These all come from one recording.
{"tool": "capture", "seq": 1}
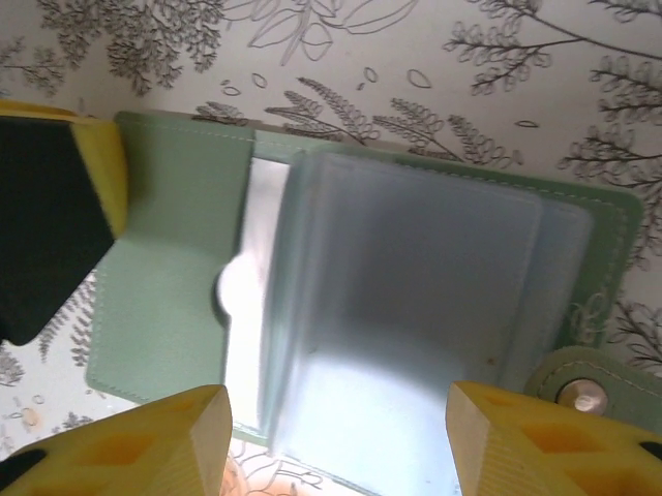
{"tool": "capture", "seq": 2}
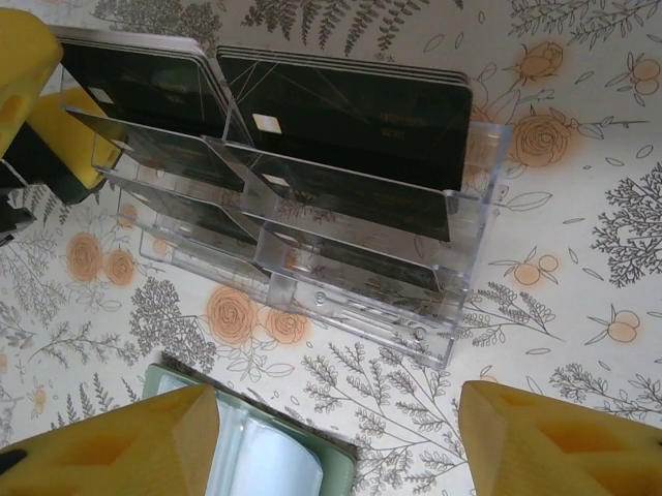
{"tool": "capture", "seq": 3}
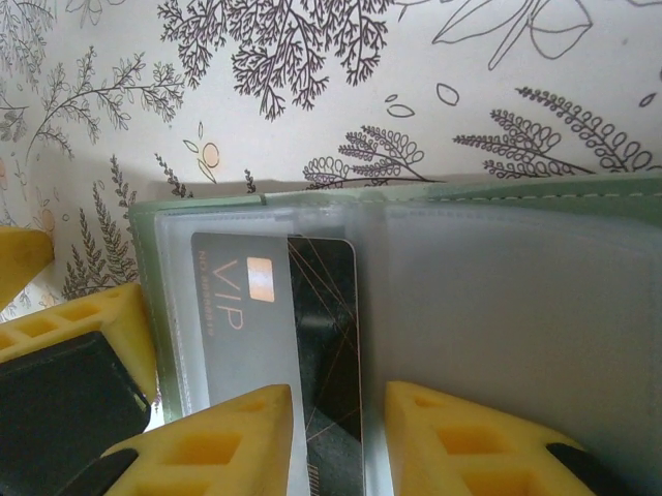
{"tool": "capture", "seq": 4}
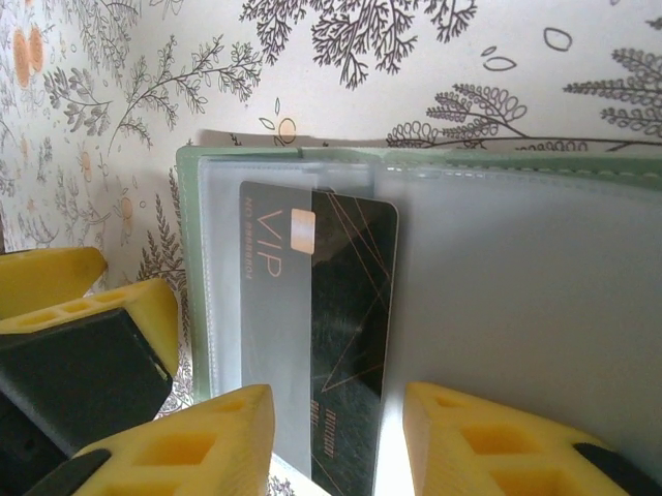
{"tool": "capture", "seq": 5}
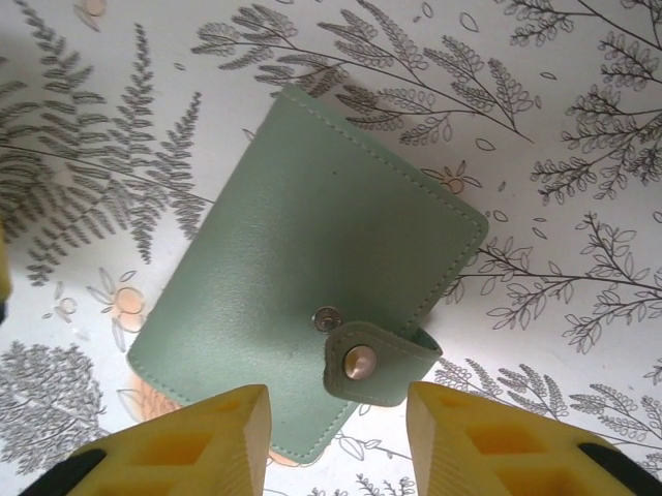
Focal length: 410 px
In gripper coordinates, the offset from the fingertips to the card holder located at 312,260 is 0.7 cm to the left, 1.7 cm up and 3.9 cm forward.
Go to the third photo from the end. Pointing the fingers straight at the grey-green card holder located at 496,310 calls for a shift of 3.0 cm to the right and 2.8 cm up.
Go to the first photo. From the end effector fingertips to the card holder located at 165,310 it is 8.5 cm.
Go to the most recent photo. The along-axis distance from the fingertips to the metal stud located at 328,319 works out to 3.4 cm.
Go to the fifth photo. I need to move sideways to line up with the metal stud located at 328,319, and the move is 0.3 cm to the left.
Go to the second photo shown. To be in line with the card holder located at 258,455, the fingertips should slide 4.8 cm to the left.
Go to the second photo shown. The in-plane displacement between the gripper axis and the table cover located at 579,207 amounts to 11.8 cm to the right and 0.8 cm up.
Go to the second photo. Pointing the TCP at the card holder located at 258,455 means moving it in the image down.
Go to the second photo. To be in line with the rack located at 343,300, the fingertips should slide 0.5 cm to the right.
